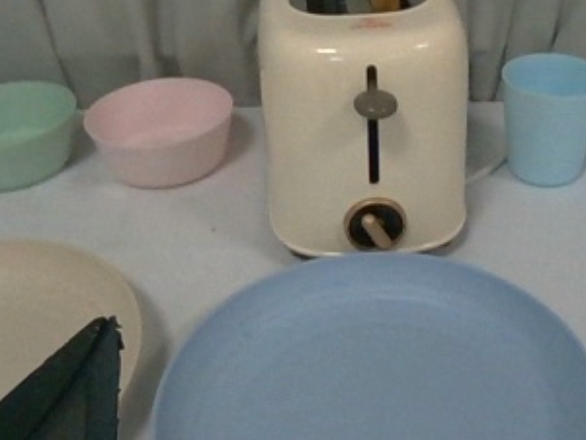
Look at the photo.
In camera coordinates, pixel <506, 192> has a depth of five hundred seventy-four millimetres.
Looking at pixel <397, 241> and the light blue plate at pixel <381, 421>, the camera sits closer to the light blue plate at pixel <381, 421>.
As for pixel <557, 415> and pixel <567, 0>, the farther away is pixel <567, 0>.
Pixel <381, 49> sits four hundred thirty millimetres from the camera.
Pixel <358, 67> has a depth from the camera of four hundred thirty-one millimetres.
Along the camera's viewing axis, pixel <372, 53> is four hundred thirty millimetres out.
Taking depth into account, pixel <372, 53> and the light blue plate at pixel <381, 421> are one hundred ninety-seven millimetres apart.
